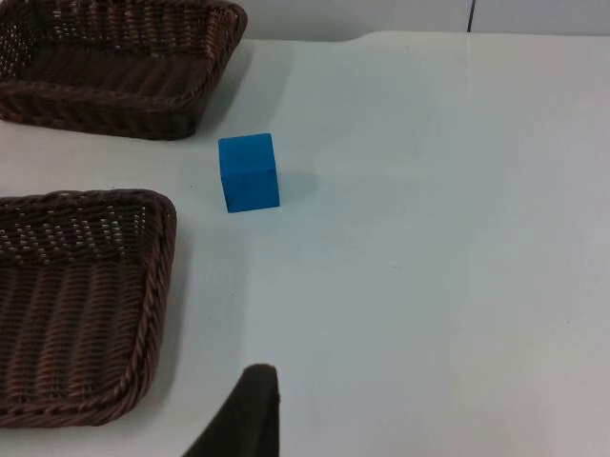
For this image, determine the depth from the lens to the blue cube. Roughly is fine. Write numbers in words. twenty inches
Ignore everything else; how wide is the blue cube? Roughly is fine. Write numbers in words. two inches
